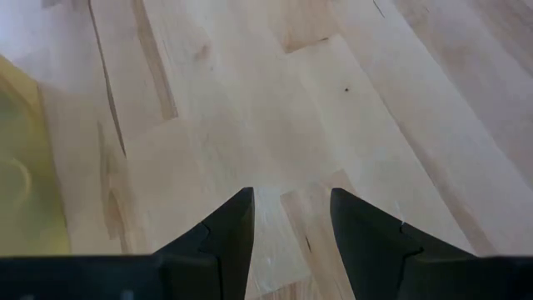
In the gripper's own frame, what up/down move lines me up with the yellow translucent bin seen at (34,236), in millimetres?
41 millimetres down.
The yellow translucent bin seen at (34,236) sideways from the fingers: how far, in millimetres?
143 millimetres to the left.
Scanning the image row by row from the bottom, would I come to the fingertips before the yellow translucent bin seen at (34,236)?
No.
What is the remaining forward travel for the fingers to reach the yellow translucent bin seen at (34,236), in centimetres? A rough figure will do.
3 centimetres.
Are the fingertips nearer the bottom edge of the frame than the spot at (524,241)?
No.
